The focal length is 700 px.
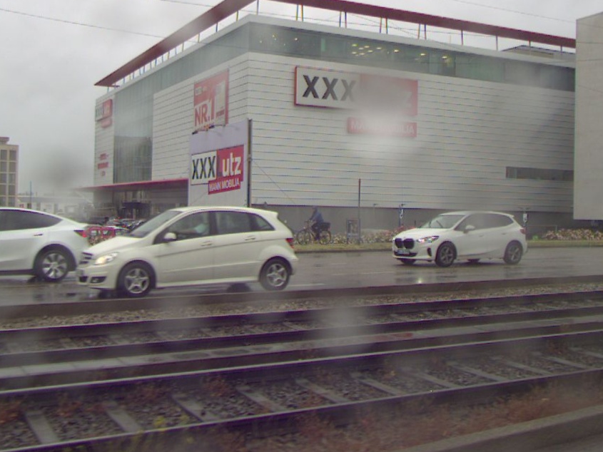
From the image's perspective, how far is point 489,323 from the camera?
9698mm

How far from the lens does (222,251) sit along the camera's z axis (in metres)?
12.9

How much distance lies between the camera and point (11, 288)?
48.0ft

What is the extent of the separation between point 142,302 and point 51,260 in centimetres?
508

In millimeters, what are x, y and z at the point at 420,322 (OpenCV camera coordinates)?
(1648, 1298, 10228)

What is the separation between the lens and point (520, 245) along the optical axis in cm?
2248

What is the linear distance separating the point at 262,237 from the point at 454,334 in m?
5.00

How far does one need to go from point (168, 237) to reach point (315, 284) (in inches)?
108

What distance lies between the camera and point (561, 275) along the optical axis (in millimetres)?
16058

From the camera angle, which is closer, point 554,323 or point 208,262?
point 554,323

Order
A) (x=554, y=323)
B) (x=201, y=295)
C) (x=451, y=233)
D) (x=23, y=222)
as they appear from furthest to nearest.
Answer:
1. (x=451, y=233)
2. (x=23, y=222)
3. (x=201, y=295)
4. (x=554, y=323)

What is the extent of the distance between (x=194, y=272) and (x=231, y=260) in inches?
30.1

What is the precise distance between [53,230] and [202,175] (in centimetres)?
2370

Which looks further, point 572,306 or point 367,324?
point 572,306

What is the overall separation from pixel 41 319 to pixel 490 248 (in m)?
15.3

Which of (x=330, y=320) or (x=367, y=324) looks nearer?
(x=367, y=324)

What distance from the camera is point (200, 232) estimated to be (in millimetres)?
12618

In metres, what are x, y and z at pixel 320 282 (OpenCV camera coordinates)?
(0.31, 0.97, 12.74)

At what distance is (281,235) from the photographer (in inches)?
536

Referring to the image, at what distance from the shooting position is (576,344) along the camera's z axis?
30.5ft

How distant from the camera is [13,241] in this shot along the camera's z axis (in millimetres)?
14598

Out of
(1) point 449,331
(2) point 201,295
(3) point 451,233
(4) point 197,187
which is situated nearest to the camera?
(1) point 449,331

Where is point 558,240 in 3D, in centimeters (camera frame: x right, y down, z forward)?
(1285, 65, 3727)
